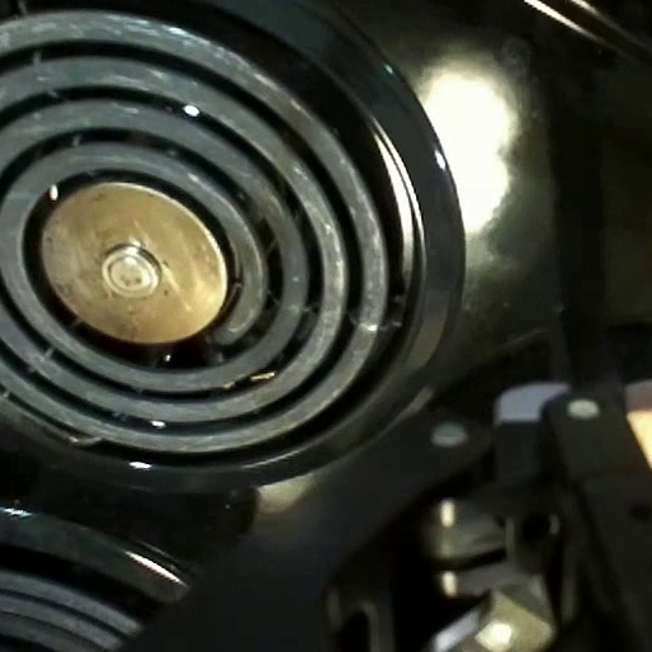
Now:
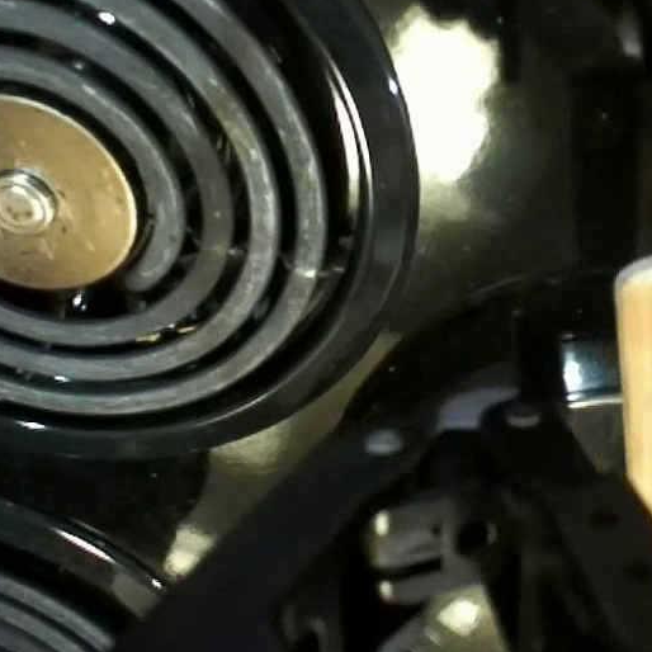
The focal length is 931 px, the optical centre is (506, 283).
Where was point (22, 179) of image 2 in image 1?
[133, 252]
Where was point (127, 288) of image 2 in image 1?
[215, 342]
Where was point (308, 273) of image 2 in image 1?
[371, 327]
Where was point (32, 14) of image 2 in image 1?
[151, 118]
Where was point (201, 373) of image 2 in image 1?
[275, 415]
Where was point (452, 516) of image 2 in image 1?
[516, 507]
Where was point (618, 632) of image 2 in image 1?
on the gripper
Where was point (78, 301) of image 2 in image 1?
[165, 354]
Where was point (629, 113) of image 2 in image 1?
[645, 189]
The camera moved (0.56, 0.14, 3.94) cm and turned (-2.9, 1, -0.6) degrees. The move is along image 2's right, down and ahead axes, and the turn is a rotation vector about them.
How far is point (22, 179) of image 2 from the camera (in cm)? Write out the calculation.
Same point in image 1: (133, 252)
Lens distortion: small
Corrected for the turn = (133, 252) rotated by (2.9, -1, 0.6) degrees = (113, 200)
Shift in x = 113 - 22 = 91 px
Pixels from centre = 113 - 506 = -393 px
Depth = (focal length · move right - pixels from centre · move ahead) / shift = (931 · 0.56 - (-393) · 3.94) / 91 = (521.36 - (-1548.42)) / 91 = 2069.78 / 91 = 22.7 cm
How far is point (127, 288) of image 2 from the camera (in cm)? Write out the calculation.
Same point in image 1: (215, 342)
Lens distortion: small
Corrected for the turn = (215, 342) rotated by (2.9, -1, 0.6) degrees = (197, 292)
Shift in x = 197 - 127 = 70 px
Pixels from centre = 197 - 506 = -309 px
Depth = (focal length · move right - pixels from centre · move ahead) / shift = (931 · 0.56 - (-309) · 3.94) / 70 = (521.36 - (-1217.46)) / 70 = 1738.82 / 70 = 24.8 cm
